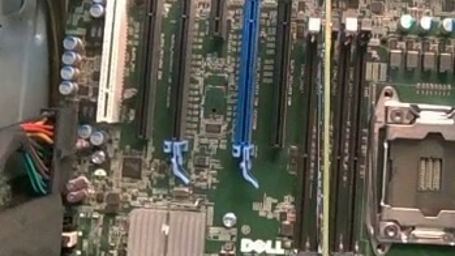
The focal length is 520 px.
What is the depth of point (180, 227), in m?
0.31
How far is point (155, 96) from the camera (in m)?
0.32
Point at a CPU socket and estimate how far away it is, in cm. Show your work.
Position in the image: (429, 158)
Edge pixels: (429, 243), (437, 105)
Size in pixels = √((437 − 429)² + (243 − 105)²) = 138 px
True size ≈ 8.5 cm
Depth = focal length × true size ÷ size in pixels = 520 × 8.5 ÷ 138 = 32.0 cm
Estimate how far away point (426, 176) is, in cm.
31.9
